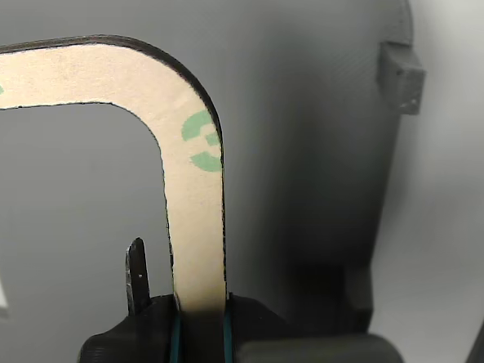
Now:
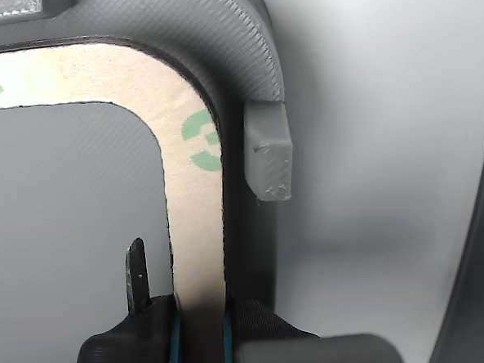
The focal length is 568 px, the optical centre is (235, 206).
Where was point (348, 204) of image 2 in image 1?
[439, 153]
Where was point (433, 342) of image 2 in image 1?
out of view
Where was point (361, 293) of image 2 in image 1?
[441, 238]
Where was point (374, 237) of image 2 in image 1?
[457, 185]
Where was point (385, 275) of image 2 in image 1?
[463, 222]
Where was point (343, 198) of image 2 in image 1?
[435, 147]
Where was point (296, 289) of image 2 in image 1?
[387, 228]
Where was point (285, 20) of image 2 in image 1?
out of view
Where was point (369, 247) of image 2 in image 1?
[452, 194]
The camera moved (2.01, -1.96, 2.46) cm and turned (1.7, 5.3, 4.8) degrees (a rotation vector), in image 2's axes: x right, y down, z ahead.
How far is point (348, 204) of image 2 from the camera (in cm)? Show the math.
Match in image 1: (439, 153)
Lens distortion: too large to triangulate
Estimated depth ≈ 19.0 cm
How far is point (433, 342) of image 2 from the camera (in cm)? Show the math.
Match in image 1: out of view, so can't triangulate
Estimated depth ≈ 22.7 cm
